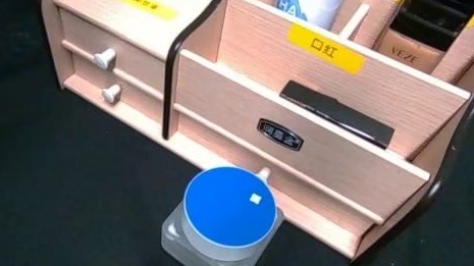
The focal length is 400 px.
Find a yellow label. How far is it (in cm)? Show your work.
Pixel: (341, 56)
Opposite edges: (289, 30), (361, 66)
Apparent size = sqrt((361 - 289)^2 + (66 - 30)^2) = 80 px
Actual size: about 5.0 cm
Depth = focal length * actual size / apparent size = 400 * 5.0 / 80 = 25.0 cm
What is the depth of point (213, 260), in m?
0.230
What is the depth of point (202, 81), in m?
0.256
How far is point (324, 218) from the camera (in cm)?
28.4
